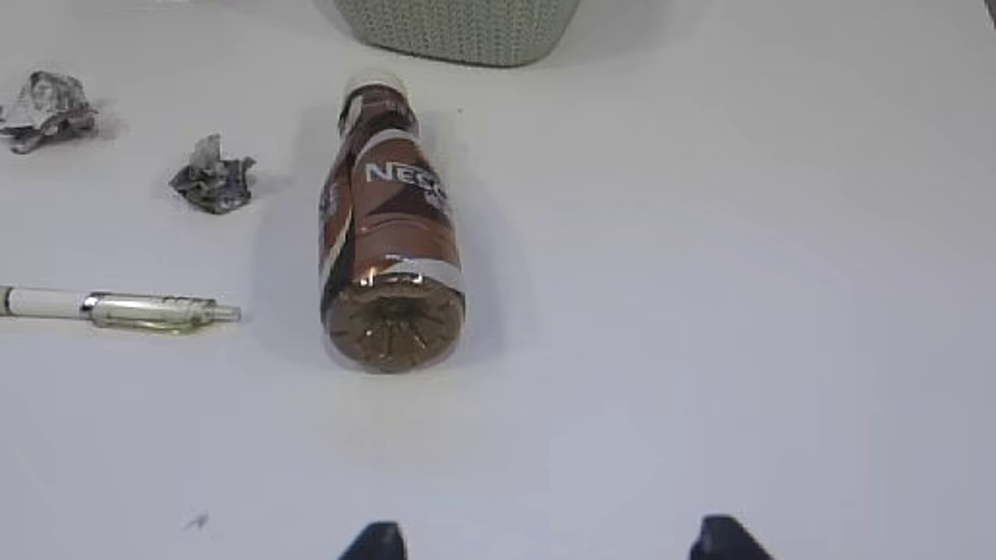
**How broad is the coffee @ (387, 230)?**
Close to 5.5 centimetres.

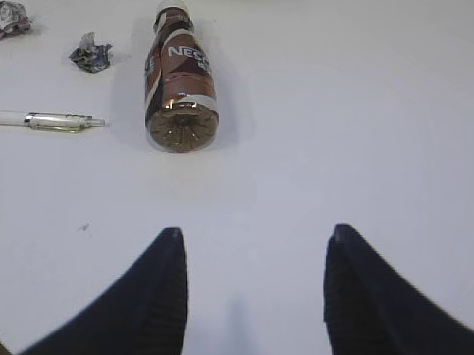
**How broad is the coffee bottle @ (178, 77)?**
Close to 5.4 centimetres.

